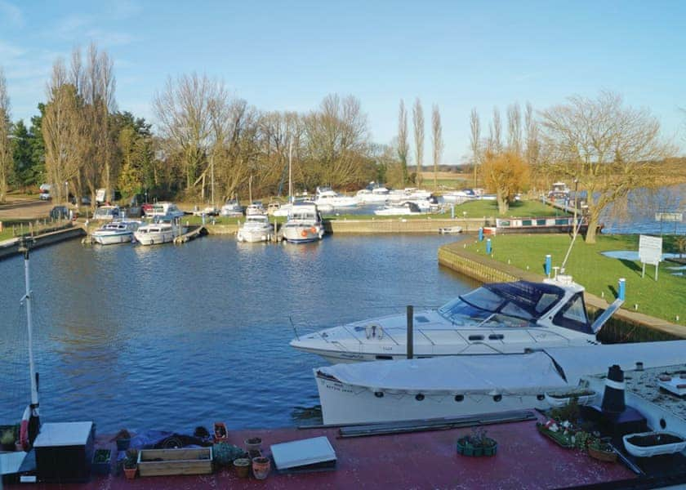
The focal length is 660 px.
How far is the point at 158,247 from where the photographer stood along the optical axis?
56.2m

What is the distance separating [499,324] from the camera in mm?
18938

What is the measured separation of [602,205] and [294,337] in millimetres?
26430

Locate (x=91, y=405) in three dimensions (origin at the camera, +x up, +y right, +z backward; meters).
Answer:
(-4.63, -7.27, -18.97)

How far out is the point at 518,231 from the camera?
59.3 metres

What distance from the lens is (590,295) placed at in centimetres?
2695

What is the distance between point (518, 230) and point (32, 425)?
174ft

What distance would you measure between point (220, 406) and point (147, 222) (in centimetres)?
4958

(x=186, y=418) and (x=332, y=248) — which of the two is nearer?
(x=186, y=418)

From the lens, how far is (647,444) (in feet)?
34.5

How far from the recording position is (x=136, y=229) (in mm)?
59906

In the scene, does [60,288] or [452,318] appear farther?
[60,288]

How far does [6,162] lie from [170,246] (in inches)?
1262

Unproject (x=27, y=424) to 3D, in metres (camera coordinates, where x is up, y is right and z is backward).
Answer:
(-2.94, -5.17, -10.77)

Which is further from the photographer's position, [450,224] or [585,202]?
[450,224]

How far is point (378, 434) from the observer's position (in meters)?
11.7

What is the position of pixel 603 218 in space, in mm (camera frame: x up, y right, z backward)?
(2431, 23828, -60250)

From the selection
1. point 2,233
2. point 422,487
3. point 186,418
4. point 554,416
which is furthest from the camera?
point 2,233

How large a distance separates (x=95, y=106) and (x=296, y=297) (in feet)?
165

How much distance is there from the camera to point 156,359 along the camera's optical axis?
76.0 feet

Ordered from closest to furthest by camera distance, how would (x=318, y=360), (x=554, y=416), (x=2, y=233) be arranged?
(x=554, y=416) → (x=318, y=360) → (x=2, y=233)

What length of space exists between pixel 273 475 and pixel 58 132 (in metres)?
68.9

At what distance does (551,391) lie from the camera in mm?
14742
